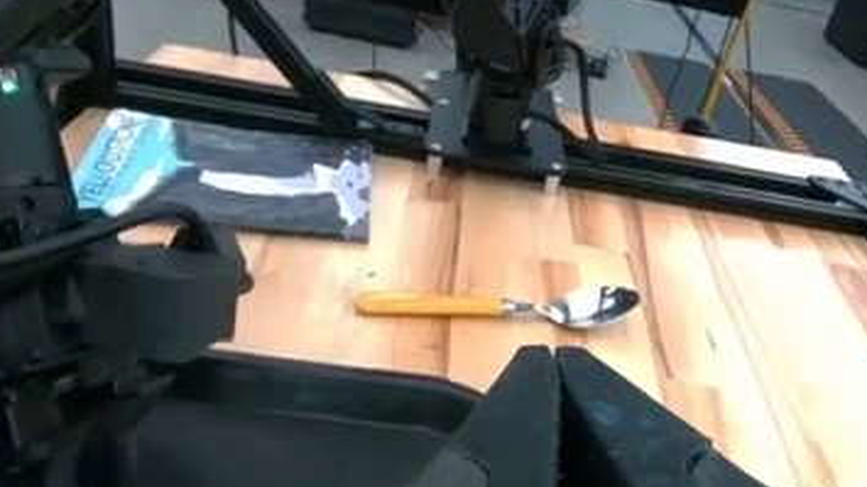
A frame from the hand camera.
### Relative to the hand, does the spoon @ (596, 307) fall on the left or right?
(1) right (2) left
1

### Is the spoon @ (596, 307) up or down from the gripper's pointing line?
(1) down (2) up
1

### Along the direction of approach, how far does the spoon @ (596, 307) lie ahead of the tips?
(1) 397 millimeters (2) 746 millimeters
1

